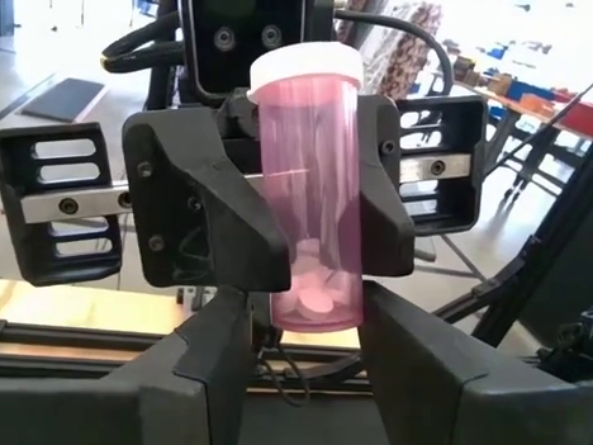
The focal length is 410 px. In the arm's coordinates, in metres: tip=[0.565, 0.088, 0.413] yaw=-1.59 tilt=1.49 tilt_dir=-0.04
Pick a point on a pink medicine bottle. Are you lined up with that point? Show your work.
Pink medicine bottle: pixel (307, 74)
Going straight down, the gripper lands at: (302, 303)
Offset right in the image ≈ -0.013 m
Offset up in the image ≈ 0.004 m
Image right, in the arm's axes = (cos(yaw), sin(yaw)) = (cos(-1.59), sin(-1.59)) = (-0.019, -1.000)
Image up, in the arm's axes = (-sin(yaw), cos(yaw)) = (1.000, -0.019)
Move = offset right × image right + offset up × image up = -0.013 × (-0.019, -1.000) + 0.004 × (1.000, -0.019) = (0.004, 0.013) m
New position = tip + move = (0.565, 0.088) + (0.004, 0.013) = (0.569, 0.101) m
Distance to move = √(0.004² + 0.013²) = 0.014 m
Lined up (within 0.02 m)? 0.014 < 0.02, so yes
